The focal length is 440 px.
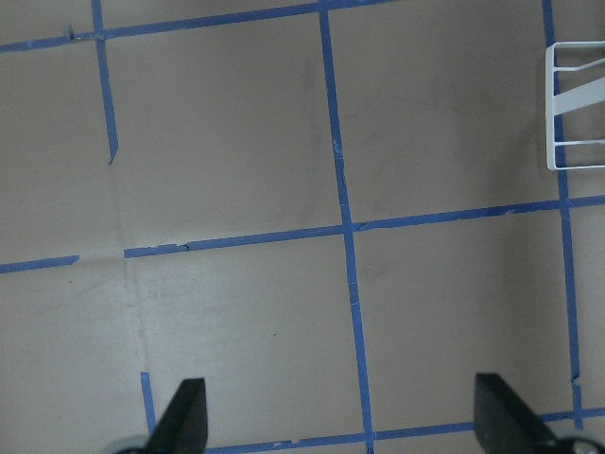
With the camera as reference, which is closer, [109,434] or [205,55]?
[205,55]

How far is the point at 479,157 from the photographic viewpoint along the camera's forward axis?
0.47 metres

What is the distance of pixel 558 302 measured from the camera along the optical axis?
484 millimetres

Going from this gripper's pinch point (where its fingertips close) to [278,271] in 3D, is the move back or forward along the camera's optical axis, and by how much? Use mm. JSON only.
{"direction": "forward", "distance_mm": 328}

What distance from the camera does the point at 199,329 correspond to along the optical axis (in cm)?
49.4

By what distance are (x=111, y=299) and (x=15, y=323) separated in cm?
11.5

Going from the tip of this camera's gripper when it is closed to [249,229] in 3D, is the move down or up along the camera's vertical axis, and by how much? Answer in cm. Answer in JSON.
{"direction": "up", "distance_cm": 5.5}

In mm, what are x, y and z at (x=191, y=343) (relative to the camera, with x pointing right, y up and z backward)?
(-127, -132, -496)

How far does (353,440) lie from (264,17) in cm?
47.7

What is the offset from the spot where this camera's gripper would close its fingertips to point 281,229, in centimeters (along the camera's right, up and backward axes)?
(-3.7, 5.5, -32.4)

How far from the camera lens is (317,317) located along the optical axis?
49.1 centimetres

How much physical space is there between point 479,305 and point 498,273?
0.04m

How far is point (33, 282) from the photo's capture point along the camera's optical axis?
19.43 inches

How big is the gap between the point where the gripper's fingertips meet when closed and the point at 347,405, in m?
0.37

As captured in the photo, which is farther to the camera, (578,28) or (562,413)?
(562,413)

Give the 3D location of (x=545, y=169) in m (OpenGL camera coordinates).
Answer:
(0.261, 0.062, -0.474)

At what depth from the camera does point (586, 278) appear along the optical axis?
0.48 m

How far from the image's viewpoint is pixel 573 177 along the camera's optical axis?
1.556 ft

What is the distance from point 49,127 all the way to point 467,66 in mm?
458

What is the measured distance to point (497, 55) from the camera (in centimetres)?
46.7

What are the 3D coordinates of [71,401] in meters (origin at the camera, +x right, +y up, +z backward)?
(-0.268, -0.200, -0.503)

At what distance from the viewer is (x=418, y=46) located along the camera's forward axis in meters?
0.47

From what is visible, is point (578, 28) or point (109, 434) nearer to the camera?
point (578, 28)

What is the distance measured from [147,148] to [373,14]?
28.2 centimetres

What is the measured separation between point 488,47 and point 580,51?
98 mm
